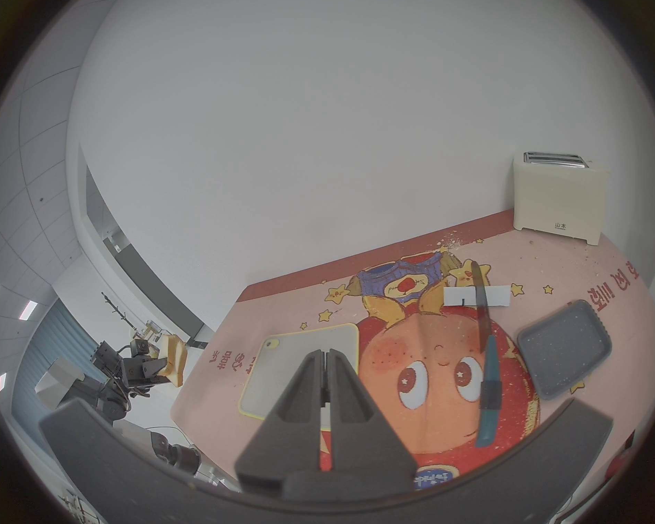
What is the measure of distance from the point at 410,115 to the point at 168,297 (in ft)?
9.358

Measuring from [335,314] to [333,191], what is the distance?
31.2 centimetres

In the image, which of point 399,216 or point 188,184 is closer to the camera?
point 399,216

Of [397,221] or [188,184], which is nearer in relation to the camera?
[397,221]

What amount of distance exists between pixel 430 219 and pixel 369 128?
27.9cm

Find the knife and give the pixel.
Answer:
(487, 355)

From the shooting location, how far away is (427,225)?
1.477 feet

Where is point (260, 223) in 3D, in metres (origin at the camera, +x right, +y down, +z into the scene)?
(-0.223, -0.127, 0.568)

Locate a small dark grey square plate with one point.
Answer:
[565, 348]

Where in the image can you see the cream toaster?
[558,196]

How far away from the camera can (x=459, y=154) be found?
324 millimetres

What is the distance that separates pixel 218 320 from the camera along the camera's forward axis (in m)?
1.116

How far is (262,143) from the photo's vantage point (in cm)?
41.1

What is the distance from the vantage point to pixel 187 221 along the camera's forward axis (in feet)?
2.091

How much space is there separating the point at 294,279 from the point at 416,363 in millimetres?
471

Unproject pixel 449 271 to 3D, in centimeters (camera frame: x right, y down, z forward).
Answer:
(25.7, 2.0, 33.2)

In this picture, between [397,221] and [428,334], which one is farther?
[397,221]

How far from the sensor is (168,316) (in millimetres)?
1875

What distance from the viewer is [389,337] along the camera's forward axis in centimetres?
29.3

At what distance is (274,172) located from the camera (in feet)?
1.498
